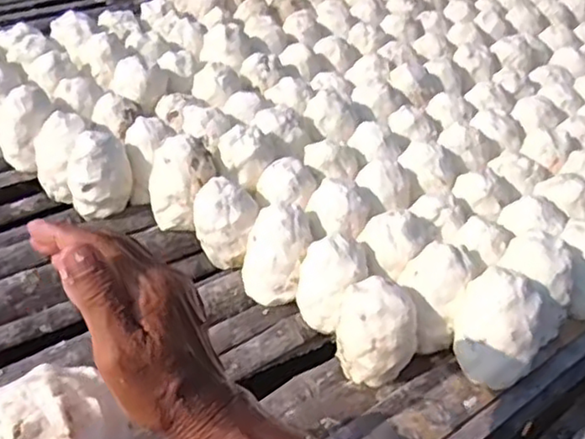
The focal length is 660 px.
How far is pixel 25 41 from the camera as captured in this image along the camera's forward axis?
101.2 cm

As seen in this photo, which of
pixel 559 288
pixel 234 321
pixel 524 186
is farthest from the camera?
pixel 524 186

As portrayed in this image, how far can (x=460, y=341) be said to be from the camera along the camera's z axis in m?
0.652

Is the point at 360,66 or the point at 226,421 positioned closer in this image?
the point at 226,421

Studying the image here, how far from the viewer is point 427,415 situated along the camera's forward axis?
2.077ft

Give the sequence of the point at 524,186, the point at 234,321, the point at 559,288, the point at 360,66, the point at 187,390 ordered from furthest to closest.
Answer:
the point at 360,66 > the point at 524,186 > the point at 234,321 > the point at 559,288 > the point at 187,390

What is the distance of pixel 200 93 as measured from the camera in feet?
3.160

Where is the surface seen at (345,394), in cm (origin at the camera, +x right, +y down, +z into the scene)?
(5.4, 17.7, 66.8)

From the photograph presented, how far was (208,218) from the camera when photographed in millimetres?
778

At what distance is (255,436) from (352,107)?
2.119ft

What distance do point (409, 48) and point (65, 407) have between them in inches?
33.51

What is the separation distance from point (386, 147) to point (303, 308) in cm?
25.9

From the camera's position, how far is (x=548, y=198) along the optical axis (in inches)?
31.10

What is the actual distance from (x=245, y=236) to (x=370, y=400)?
237mm

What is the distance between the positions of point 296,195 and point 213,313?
6.73 inches

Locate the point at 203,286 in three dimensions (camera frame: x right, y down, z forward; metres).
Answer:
(-0.104, 0.079, 0.780)

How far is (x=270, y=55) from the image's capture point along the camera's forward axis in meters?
1.008

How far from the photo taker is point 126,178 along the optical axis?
0.834 m

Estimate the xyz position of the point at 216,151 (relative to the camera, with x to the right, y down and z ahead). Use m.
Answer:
(-0.097, -0.086, 0.848)

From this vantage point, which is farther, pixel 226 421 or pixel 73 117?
pixel 73 117

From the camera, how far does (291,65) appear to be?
3.286 ft

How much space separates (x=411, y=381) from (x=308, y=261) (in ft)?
0.546
